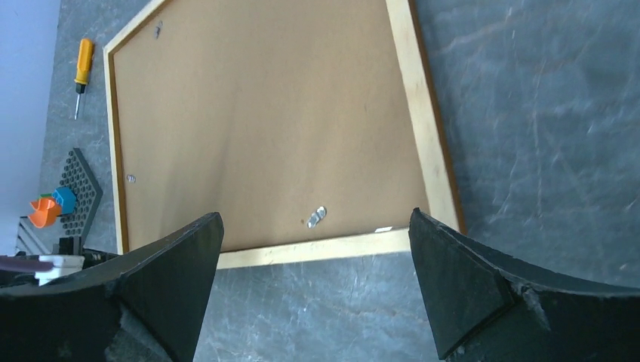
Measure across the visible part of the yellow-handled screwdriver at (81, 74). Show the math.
Real size ≈ 14.1 cm
Edges: (75, 119), (87, 39)
Size in pixels = √((87 − 75)² + (119 − 39)²) = 81 px
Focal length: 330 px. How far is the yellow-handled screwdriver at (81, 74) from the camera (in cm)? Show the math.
Distance from the camera = focal length × real size / size in pixels = 330 × 14.1 / 81 = 57.4 cm
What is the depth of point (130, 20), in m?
0.475
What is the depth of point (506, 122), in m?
0.199
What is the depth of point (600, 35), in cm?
17.6
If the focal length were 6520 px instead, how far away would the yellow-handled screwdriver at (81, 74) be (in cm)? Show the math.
Distance from the camera = focal length × real size / size in pixels = 6520 × 14.1 / 81 = 1135.0 cm
